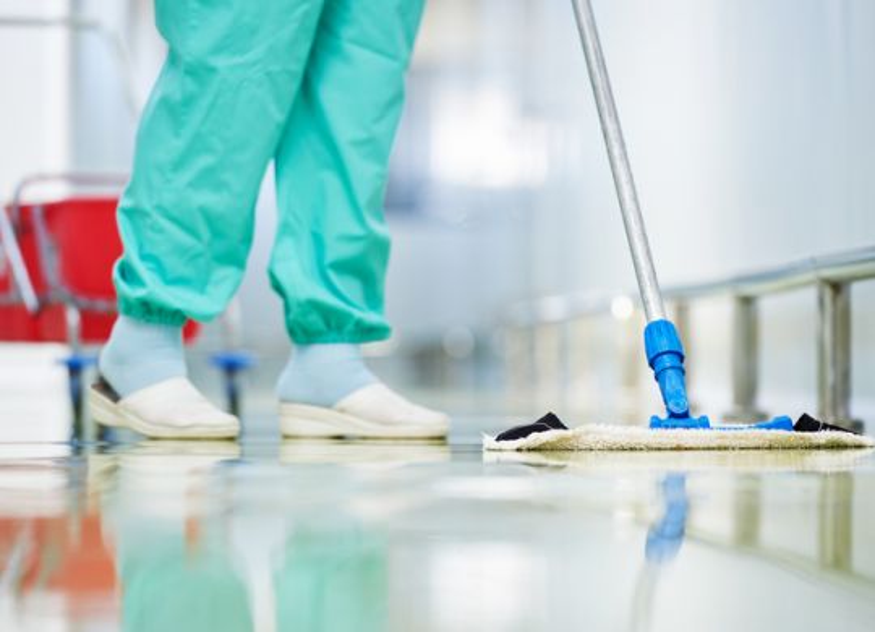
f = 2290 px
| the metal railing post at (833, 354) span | 0.21 m |
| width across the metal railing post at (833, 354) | 0.05 m |
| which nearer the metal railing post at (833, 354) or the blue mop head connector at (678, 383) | The blue mop head connector |
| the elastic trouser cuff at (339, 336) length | 0.14 m |
